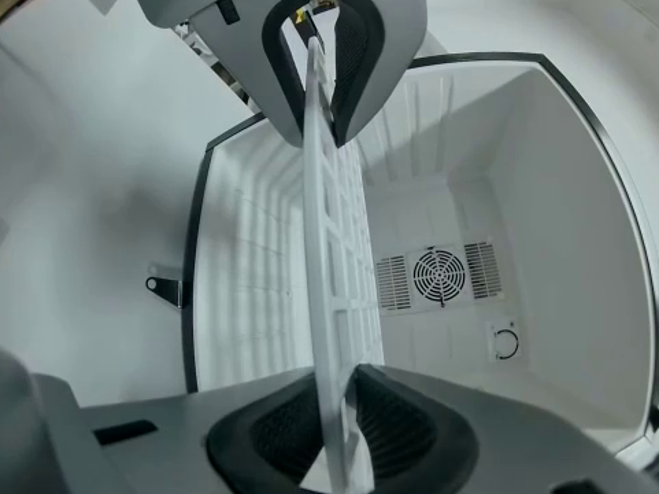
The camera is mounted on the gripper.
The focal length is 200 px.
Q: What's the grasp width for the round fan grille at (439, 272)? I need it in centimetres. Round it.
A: Approximately 8 centimetres.
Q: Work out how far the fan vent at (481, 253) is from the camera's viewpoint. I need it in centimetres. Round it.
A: Close to 29 centimetres.
